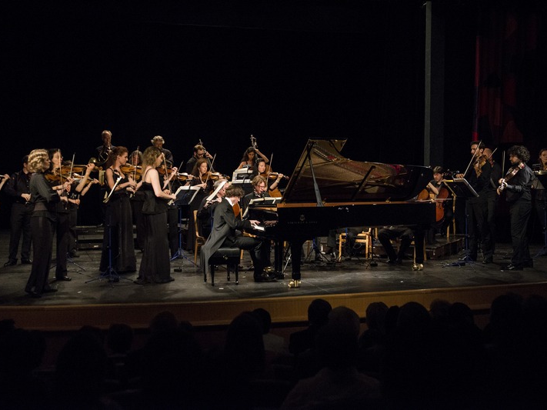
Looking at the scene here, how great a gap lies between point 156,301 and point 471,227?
5.26 metres

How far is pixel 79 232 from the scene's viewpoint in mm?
10815

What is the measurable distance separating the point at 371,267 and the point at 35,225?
4756 millimetres

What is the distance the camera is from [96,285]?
7247mm

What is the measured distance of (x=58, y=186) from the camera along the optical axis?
279 inches

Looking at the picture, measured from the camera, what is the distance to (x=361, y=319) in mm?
6001

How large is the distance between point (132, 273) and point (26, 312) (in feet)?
8.49

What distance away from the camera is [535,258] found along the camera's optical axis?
9.55m

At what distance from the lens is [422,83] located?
1186cm

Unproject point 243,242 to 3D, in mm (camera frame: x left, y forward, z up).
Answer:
(386, 7556, -485)

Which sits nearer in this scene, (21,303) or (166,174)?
(21,303)

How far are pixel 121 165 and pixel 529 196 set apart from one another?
5.82m

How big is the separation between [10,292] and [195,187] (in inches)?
108

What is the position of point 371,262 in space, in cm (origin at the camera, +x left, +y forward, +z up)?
(-148, 897, -88)

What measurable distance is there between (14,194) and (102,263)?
2.04 metres

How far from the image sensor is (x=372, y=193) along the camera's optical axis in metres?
8.23

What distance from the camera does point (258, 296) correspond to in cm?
666

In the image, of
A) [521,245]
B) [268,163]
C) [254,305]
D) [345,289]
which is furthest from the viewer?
[268,163]

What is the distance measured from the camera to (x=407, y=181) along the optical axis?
27.1ft

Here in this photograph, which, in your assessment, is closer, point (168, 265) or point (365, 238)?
point (168, 265)

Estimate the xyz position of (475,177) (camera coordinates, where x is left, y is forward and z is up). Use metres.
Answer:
(-3.15, 9.23, 0.43)

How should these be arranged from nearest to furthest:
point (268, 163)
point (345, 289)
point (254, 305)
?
point (254, 305) < point (345, 289) < point (268, 163)

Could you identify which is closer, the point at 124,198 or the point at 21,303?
the point at 21,303
